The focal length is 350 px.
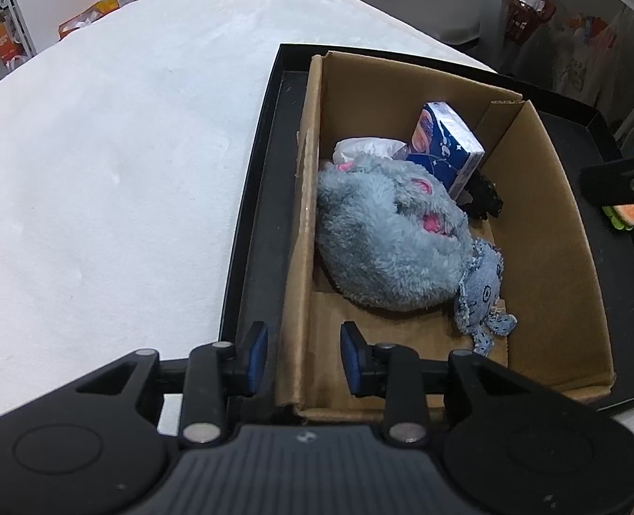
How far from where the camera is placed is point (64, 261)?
226mm

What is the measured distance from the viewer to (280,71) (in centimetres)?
32.1

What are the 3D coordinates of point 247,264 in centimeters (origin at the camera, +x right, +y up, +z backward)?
(-4.7, -0.5, -23.3)

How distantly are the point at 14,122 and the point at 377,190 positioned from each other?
0.46m

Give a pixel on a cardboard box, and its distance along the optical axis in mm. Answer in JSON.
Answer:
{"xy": [541, 233], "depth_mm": 191}

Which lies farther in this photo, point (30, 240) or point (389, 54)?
point (389, 54)

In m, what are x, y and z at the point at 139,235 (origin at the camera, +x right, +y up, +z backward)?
(-0.135, 0.016, -0.242)

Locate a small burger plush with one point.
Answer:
(623, 217)

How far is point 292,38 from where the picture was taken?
382 millimetres

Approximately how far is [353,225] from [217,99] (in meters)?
0.23

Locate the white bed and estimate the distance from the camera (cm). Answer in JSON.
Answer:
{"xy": [97, 167], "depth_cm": 27.2}

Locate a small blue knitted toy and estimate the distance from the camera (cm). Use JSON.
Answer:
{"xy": [482, 295], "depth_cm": 19.0}

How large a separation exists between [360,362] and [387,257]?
0.08 m

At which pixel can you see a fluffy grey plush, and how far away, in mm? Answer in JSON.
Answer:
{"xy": [385, 238], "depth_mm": 173}

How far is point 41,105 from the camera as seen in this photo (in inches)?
12.46

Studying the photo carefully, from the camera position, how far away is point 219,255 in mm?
239

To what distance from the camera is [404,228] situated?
176mm

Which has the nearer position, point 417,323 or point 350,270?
point 350,270

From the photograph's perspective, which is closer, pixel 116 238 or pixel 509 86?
pixel 116 238

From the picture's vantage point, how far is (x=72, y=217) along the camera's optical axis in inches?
9.68

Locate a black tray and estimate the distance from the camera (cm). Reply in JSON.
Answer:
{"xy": [257, 196], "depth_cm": 25.9}

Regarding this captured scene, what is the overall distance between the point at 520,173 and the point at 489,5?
429mm

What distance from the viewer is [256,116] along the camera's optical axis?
30.7 centimetres
